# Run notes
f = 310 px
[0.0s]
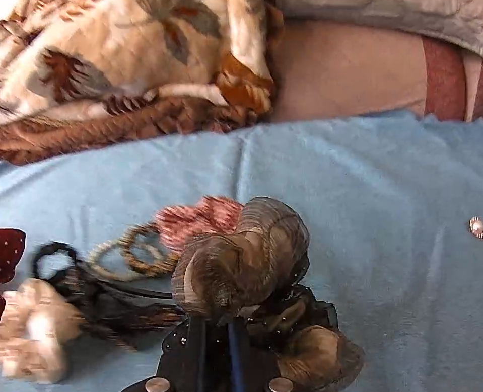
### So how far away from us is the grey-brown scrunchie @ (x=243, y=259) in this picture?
12.7 cm, roughly.

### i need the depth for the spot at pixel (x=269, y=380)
It's roughly 7.5 cm from the lens.

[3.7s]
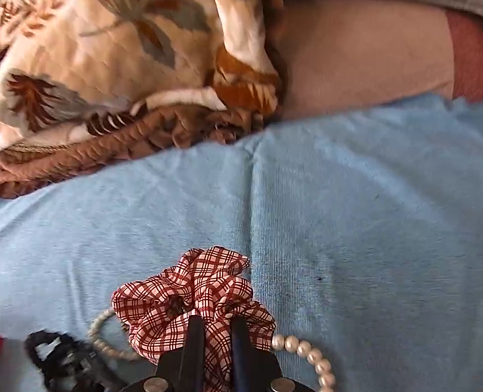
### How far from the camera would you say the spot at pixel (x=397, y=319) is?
The depth is 17.8 cm.

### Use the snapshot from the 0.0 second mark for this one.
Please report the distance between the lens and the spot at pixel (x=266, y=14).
About 34.2 cm from the camera.

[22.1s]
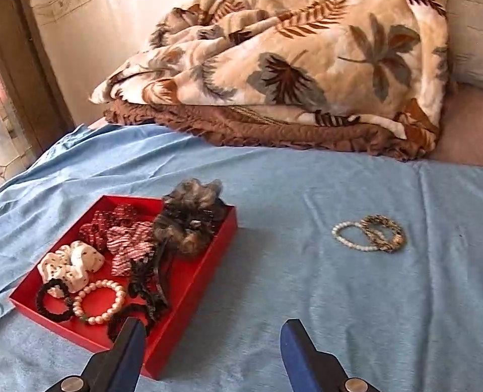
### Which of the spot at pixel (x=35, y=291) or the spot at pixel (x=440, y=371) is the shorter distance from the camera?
I'd say the spot at pixel (x=440, y=371).

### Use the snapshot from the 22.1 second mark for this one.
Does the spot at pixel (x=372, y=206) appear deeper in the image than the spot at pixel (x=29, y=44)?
No.

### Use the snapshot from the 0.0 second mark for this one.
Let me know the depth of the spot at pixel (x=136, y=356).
Somewhere near 18.5 cm.

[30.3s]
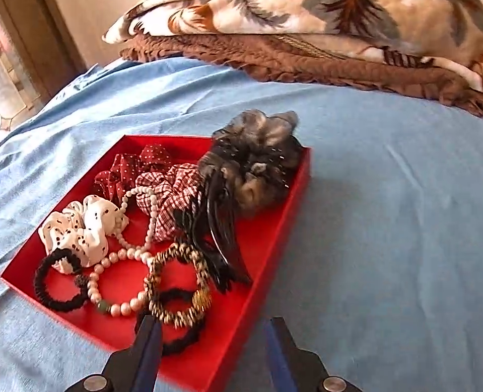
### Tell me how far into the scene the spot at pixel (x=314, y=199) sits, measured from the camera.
Roughly 29.2 cm.

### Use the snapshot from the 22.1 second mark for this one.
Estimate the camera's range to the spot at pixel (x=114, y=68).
Roughly 109.5 cm from the viewpoint.

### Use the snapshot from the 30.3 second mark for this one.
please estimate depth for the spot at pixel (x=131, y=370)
Looks like 7.4 cm.

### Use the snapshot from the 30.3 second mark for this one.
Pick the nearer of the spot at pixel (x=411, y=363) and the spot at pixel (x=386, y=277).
I'd say the spot at pixel (x=411, y=363).

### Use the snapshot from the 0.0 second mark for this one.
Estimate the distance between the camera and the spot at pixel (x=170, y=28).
It's about 36.1 cm away.

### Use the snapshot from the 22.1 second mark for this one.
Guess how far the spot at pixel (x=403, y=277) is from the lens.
Close to 31.1 cm.

